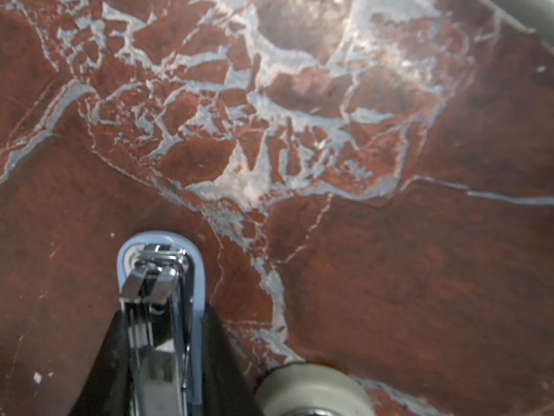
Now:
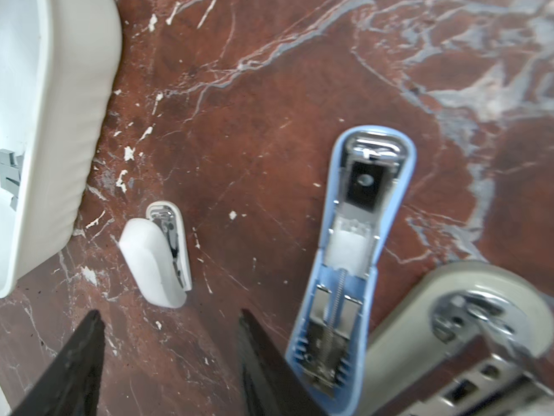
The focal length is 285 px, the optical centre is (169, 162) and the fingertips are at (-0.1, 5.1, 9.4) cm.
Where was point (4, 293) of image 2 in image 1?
out of view
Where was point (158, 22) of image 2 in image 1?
out of view
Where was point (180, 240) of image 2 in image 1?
out of view
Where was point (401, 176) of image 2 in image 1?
[194, 290]
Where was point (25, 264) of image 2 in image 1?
out of view
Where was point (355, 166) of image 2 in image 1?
[135, 300]
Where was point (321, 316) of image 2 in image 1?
out of view
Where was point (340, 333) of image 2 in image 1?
out of view
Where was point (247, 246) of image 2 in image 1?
[69, 410]
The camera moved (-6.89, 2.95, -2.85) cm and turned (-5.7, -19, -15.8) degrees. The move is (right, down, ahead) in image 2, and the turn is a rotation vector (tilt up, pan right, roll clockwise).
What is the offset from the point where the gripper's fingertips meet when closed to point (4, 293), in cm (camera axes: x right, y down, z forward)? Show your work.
Same point in image 1: out of view, so can't triangulate
Estimated depth ≈ 21.1 cm
Right of the camera ≈ -12.2 cm
Down from the camera ≈ 9.0 cm
Offset = (right, down, depth) - fingertips = (-12.2, 9.0, 21.1) - (-0.1, 5.1, 9.4) = (-12.1, 3.9, 11.7) cm
Is that point where the fingertips would close? no
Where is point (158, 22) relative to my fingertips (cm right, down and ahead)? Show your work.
Same point in image 1: out of view, so can't triangulate
Estimated depth ≈ 16.9 cm
Right of the camera ≈ -0.6 cm
Down from the camera ≈ -7.8 cm
Offset = (right, down, depth) - fingertips = (-0.6, -7.8, 16.9) - (-0.1, 5.1, 9.4) = (-0.5, -12.9, 7.5) cm
Is that point where the fingertips would close? no
